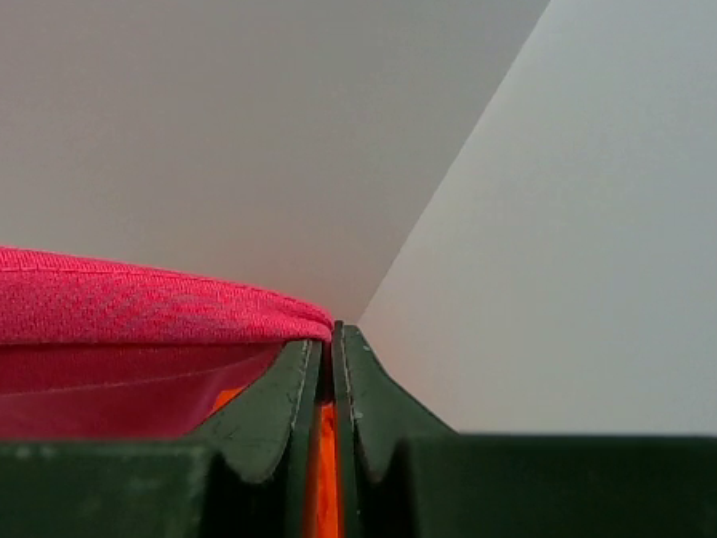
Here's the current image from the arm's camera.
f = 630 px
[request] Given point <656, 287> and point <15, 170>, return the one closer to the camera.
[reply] point <656, 287>
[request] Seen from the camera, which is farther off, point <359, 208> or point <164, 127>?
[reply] point <359, 208>
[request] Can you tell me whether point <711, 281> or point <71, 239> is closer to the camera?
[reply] point <711, 281>
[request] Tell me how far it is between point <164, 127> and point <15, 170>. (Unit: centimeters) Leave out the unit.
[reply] 15.1
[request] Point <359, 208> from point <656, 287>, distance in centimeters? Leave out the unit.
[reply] 35.2
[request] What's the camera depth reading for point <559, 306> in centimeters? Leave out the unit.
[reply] 51.3
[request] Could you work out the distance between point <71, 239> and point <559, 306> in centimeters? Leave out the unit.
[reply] 49.0
